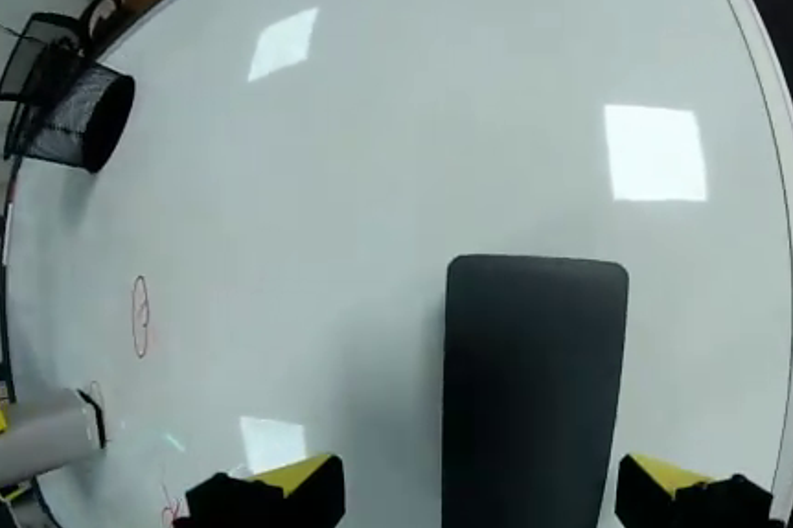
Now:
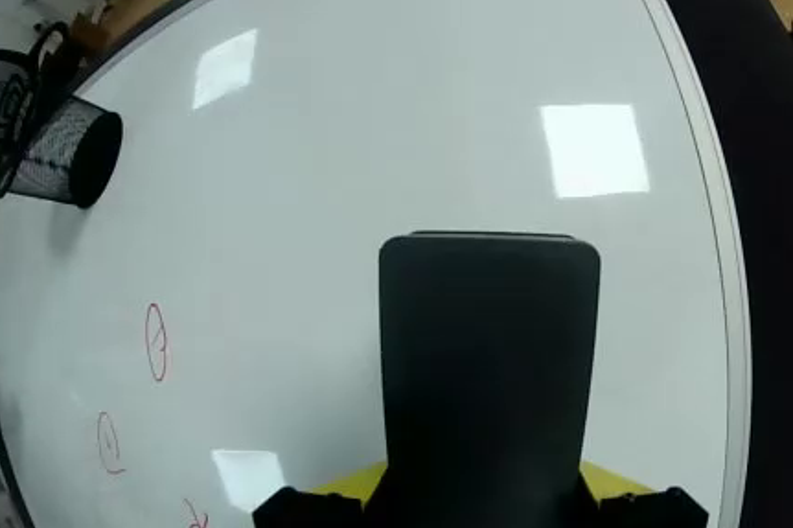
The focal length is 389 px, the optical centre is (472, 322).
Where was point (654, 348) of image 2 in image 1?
[699, 393]
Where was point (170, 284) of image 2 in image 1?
[155, 256]
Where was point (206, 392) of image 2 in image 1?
[181, 376]
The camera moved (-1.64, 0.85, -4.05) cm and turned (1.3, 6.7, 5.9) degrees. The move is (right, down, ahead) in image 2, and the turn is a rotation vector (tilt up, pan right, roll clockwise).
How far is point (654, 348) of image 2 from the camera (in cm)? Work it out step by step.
In image 1: (699, 393)
Lens distortion: too large to triangulate
Depth ≈ 17.6 cm
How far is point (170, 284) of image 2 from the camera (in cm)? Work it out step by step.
In image 1: (155, 256)
Lens distortion: too large to triangulate
Depth ≈ 18.2 cm
